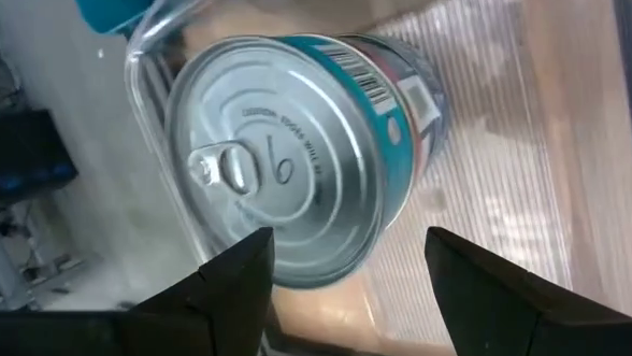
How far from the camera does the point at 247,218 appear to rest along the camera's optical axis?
0.455ft

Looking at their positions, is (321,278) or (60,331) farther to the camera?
(321,278)

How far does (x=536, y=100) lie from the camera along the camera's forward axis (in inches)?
6.23

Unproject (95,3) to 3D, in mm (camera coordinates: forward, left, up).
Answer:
(199, 128, 101)

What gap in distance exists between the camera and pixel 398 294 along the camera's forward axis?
9.01 inches

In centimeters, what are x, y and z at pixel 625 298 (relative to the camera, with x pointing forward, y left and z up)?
(16.3, -14.6, -5.7)

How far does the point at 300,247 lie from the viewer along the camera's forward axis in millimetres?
132

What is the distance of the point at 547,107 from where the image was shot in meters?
0.157

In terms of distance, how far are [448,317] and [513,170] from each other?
11.0cm

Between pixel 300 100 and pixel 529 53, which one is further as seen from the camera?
pixel 529 53

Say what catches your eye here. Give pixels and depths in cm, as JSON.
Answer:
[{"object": "can", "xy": [301, 156], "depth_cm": 11.8}]

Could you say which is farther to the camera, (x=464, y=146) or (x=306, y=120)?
(x=464, y=146)

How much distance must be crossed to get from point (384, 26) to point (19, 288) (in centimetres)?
237.7

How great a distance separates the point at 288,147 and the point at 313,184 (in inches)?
0.59

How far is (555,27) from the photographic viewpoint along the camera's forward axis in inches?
5.80

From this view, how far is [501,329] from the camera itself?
0.069 metres

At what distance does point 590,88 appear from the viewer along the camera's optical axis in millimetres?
147

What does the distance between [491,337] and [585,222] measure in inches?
5.03
